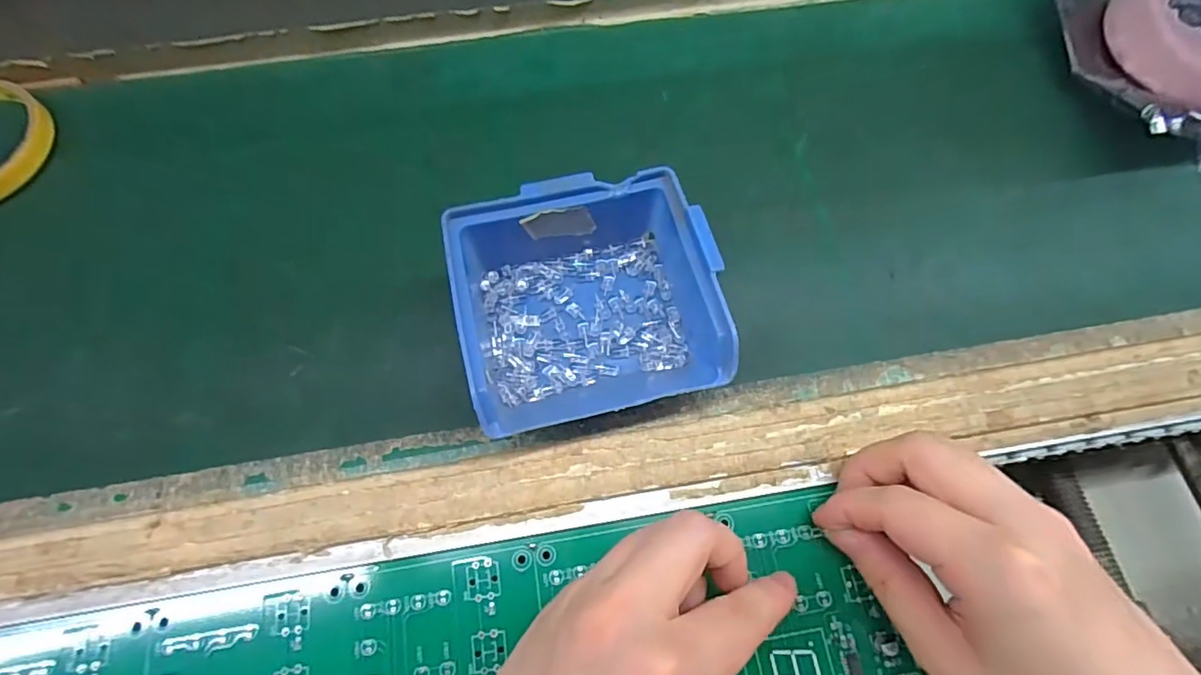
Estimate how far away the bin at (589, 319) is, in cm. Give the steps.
Edge pixels: (455, 322), (723, 260)
Real size: about 11.8 cm
Size in the image = sqrt((723 - 455)^2 + (322 - 260)^2) = 275 px
Focal length: about 560 px
Depth = focal length * real size / size in the image = 560 * 11.8 / 275 = 24.0 cm
